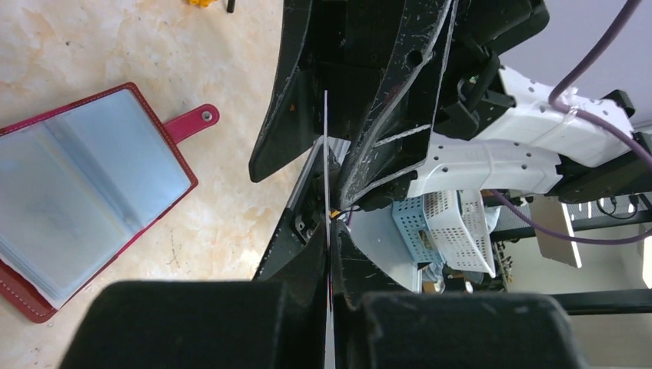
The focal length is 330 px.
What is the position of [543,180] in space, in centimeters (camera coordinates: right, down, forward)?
(27.6, -0.6, 43.0)

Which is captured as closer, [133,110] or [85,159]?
[85,159]

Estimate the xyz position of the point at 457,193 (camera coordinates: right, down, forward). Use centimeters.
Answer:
(31.9, 2.2, 83.7)

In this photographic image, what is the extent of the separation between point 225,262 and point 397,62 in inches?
10.25

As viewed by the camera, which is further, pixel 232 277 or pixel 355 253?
pixel 232 277

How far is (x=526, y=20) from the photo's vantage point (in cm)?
23.5

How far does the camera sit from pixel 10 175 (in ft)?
0.630

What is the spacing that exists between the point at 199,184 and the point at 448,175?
30.5cm

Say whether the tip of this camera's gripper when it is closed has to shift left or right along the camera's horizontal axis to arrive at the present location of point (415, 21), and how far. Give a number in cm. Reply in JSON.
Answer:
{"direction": "right", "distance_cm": 4.1}

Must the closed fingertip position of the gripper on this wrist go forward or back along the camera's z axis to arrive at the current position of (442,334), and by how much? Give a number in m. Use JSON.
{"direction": "back", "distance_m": 0.118}

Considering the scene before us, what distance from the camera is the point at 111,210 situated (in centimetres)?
23.7

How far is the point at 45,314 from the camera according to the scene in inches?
7.69

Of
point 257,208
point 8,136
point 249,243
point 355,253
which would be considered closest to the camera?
point 355,253

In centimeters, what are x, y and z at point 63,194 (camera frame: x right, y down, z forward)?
(-17.4, 0.7, 21.3)

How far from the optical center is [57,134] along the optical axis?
215 millimetres

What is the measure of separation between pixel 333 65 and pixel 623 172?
37.7 centimetres

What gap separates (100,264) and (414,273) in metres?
0.817

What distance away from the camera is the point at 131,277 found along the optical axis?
248mm

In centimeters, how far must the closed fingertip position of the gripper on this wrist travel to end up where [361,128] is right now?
4.9

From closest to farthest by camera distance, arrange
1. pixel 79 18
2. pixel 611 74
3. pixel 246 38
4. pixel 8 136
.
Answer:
pixel 8 136, pixel 79 18, pixel 246 38, pixel 611 74

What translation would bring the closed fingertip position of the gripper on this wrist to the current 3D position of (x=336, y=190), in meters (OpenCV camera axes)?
(0.002, -0.017, 0.005)

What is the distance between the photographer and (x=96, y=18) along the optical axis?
26.6 cm

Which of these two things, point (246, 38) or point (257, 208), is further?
point (246, 38)

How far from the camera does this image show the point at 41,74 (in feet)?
0.731

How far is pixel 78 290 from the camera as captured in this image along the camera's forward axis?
0.216 metres

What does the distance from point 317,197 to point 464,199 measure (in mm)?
764

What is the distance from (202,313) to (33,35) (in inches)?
11.56
